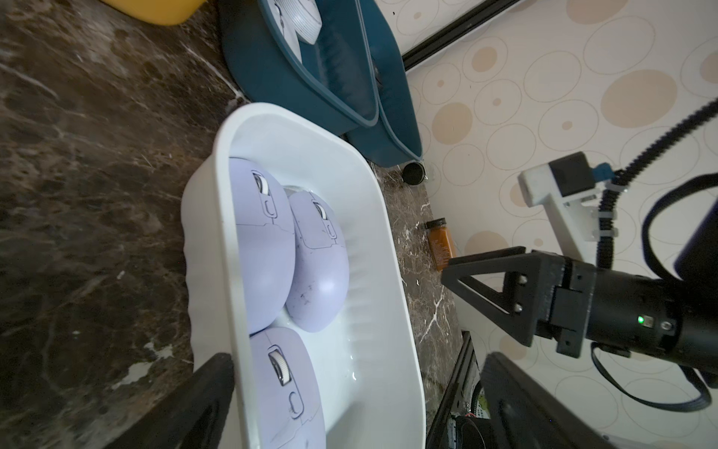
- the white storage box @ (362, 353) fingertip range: 15.5 cm
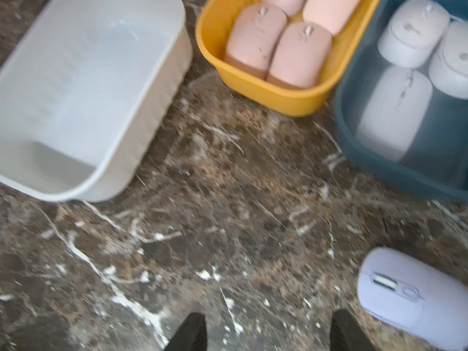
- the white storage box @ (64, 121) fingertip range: 37.3 cm
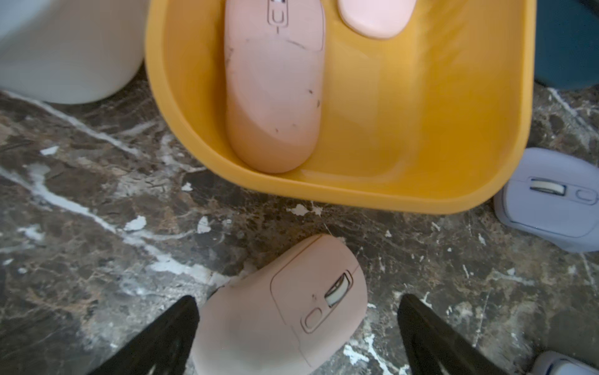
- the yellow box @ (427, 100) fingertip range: 15.9 cm
